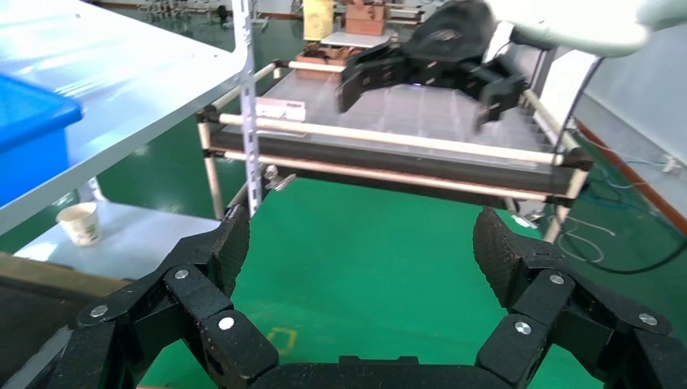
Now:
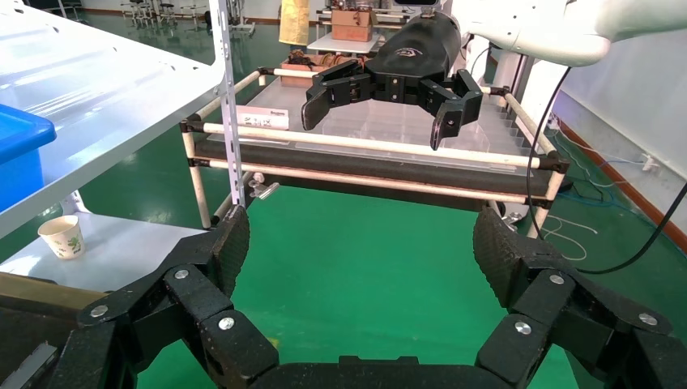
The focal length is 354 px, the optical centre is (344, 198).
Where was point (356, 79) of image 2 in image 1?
[388, 62]
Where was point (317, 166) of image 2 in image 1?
[332, 159]
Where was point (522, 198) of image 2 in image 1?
[542, 195]
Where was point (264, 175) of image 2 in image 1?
[278, 168]
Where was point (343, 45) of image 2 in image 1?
[357, 40]
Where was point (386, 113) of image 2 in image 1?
[402, 107]
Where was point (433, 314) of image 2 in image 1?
[452, 311]
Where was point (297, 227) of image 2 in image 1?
[314, 219]
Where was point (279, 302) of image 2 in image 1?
[296, 294]
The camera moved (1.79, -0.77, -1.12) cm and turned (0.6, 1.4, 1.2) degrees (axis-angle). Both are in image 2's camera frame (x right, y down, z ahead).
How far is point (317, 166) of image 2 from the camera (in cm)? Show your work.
Same point in image 1: (332, 159)
Lens distortion: small
Corrected for the turn = (332, 159) rotated by (-0.6, -1.4, -1.2) degrees = (323, 163)
Shift in x = 323 - 317 = 6 px, too small to triangulate
Estimated depth: about 103.5 cm
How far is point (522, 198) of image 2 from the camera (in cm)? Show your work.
Same point in image 1: (542, 195)
Lens distortion: small
Corrected for the turn = (542, 195) rotated by (-0.6, -1.4, -1.2) degrees = (531, 195)
Shift in x = 531 - 522 = 9 px, too small to triangulate
Estimated depth: about 96.6 cm
